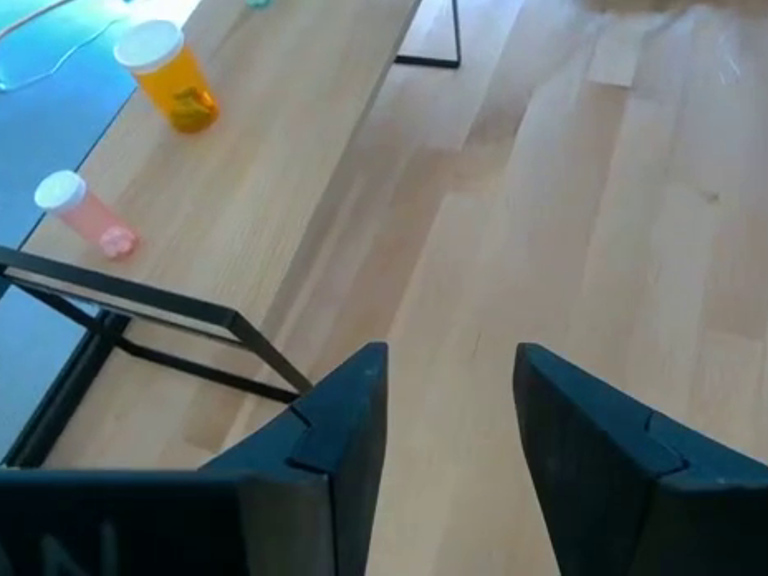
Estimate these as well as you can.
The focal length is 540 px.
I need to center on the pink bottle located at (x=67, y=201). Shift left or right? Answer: left
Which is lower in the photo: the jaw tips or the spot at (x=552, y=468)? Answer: the spot at (x=552, y=468)
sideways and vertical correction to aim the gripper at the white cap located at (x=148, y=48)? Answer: left: 173 millimetres; up: 80 millimetres
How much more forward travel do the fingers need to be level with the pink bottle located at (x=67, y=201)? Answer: 201 millimetres
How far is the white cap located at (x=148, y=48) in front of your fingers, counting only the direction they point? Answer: 275 millimetres
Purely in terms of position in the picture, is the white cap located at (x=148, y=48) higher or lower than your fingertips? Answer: higher
